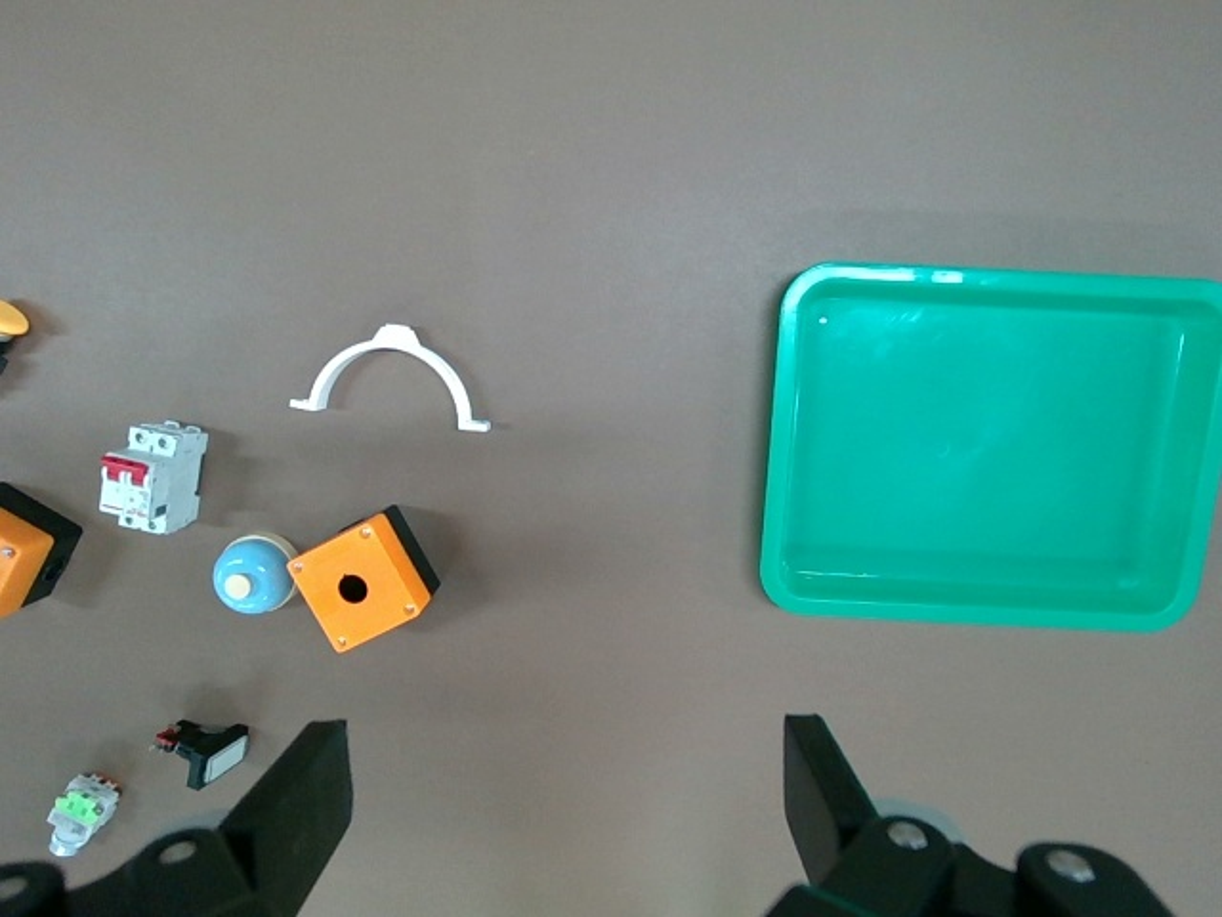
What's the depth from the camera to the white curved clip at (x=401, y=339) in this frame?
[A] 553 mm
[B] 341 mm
[A]

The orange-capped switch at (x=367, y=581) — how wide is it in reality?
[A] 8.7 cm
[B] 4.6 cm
[A]

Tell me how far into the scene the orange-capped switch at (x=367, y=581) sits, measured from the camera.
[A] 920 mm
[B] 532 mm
[B]

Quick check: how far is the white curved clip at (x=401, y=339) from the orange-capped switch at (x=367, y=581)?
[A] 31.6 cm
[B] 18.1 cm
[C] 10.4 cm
[B]

